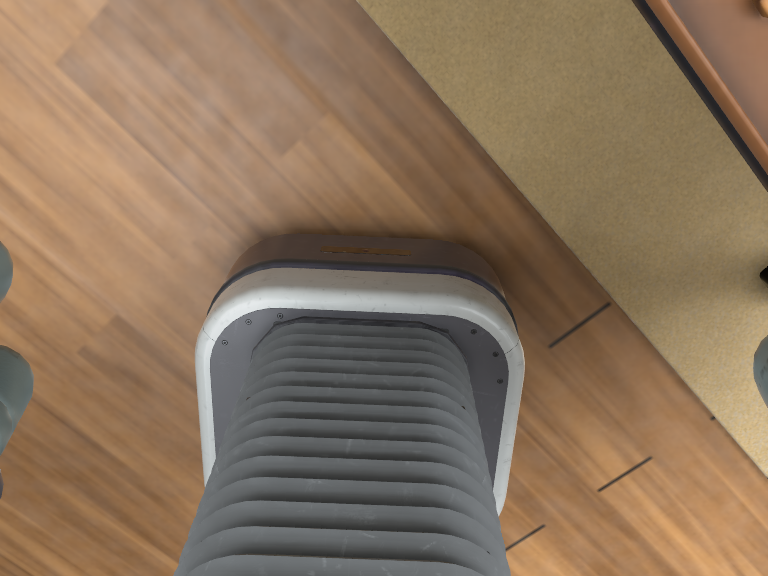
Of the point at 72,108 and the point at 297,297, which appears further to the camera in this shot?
the point at 72,108

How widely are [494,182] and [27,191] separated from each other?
0.766 meters

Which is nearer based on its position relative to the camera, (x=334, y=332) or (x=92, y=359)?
(x=334, y=332)

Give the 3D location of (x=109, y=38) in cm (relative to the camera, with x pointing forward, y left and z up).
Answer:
(105.2, 41.1, 37.4)

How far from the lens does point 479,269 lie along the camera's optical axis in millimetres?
1089

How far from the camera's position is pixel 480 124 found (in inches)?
42.71

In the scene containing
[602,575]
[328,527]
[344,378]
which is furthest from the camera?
[602,575]

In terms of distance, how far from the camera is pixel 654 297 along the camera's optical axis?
120.8 centimetres

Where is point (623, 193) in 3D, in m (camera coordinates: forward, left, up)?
(1.130, -0.385, 0.152)

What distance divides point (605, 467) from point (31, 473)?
114.0 cm

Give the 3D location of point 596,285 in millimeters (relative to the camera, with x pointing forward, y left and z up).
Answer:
(1219, -369, 4)

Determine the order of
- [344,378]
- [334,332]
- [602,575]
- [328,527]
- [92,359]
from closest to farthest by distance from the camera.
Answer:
[328,527], [344,378], [334,332], [92,359], [602,575]

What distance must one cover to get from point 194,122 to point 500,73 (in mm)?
479

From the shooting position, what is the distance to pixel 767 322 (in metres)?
1.227

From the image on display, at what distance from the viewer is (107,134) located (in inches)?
43.84

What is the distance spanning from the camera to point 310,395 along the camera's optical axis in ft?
2.612

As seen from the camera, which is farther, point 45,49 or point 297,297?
point 45,49

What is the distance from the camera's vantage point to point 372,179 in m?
1.142

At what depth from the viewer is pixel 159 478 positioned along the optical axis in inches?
55.30

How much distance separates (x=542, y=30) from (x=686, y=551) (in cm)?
111.0

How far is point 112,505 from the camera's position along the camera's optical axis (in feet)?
4.708

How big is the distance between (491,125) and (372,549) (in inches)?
27.81

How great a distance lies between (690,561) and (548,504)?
13.83 inches
